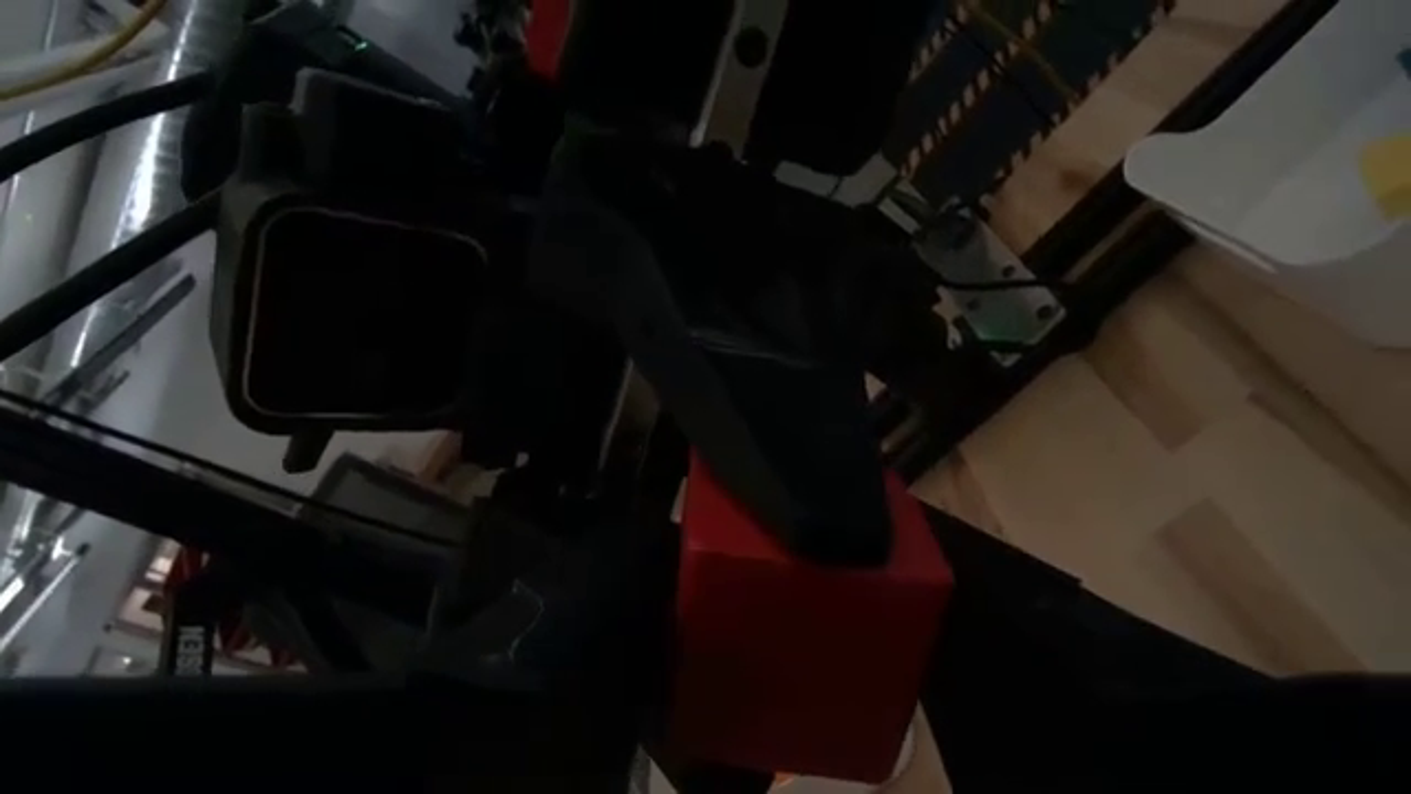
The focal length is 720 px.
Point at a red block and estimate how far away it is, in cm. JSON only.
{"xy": [805, 638], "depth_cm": 8.2}
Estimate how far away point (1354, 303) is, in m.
0.276
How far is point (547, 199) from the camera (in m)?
0.118
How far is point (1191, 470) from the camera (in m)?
0.339
